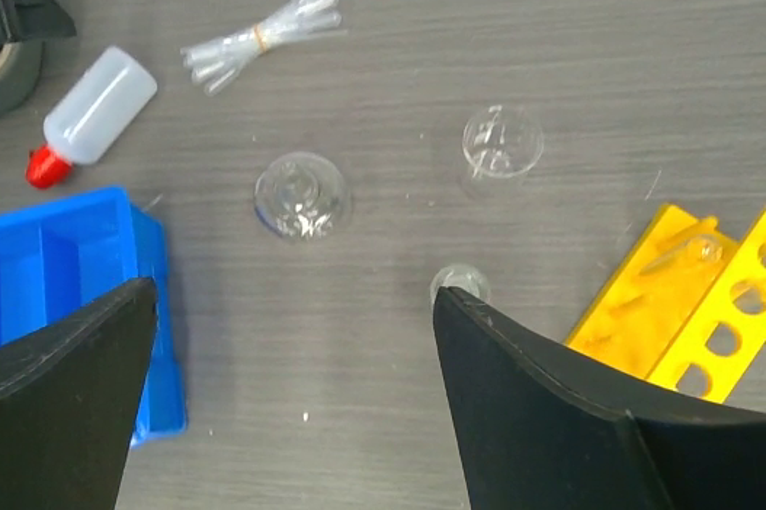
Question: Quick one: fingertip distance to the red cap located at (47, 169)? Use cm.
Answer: Estimated at 44.5 cm.

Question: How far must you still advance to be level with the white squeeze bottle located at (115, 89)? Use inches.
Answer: Roughly 13.8 in.

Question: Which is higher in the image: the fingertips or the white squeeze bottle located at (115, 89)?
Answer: In the image, the white squeeze bottle located at (115, 89) appears higher than the fingertips.

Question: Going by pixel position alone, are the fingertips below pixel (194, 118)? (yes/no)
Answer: Yes.

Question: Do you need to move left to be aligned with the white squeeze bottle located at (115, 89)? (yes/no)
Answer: yes

